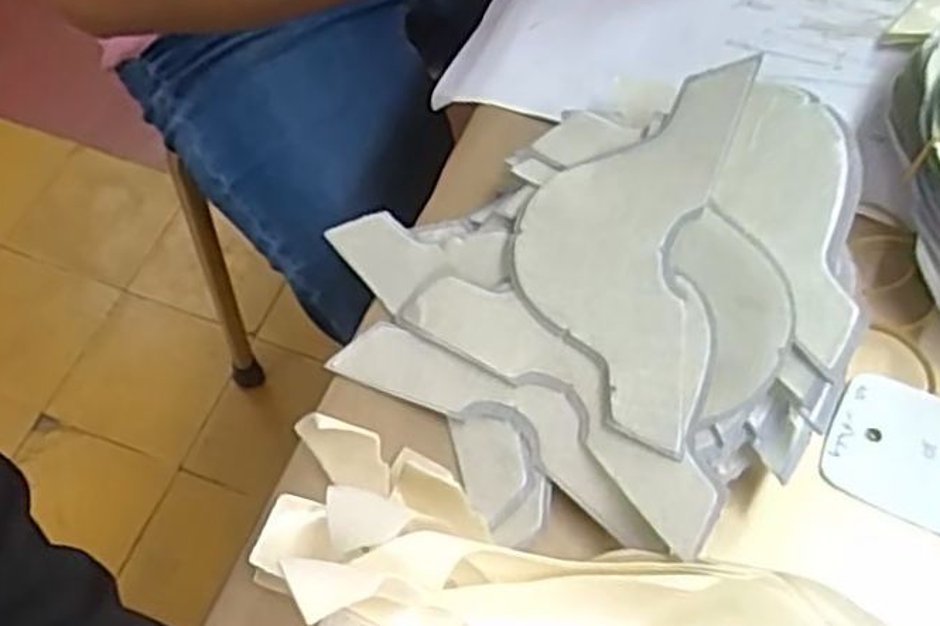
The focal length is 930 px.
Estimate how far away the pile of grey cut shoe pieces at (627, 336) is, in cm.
34.8
